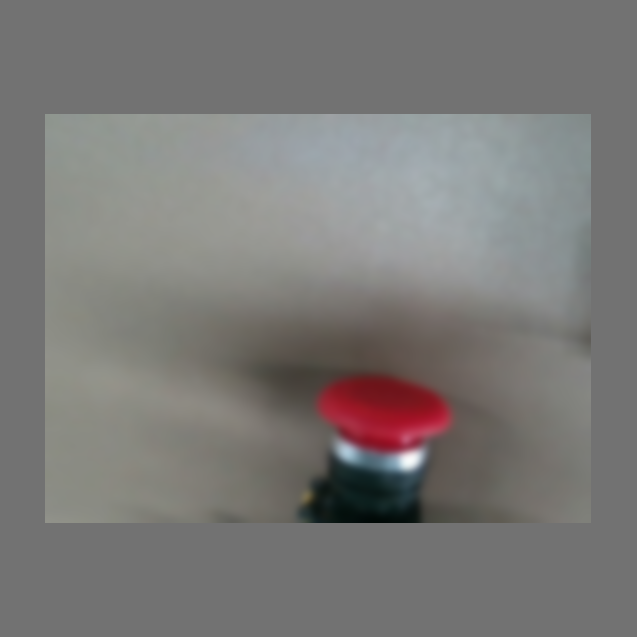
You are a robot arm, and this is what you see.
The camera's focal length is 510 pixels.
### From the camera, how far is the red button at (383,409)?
About 0.143 metres

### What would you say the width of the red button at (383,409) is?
About 0.037 metres

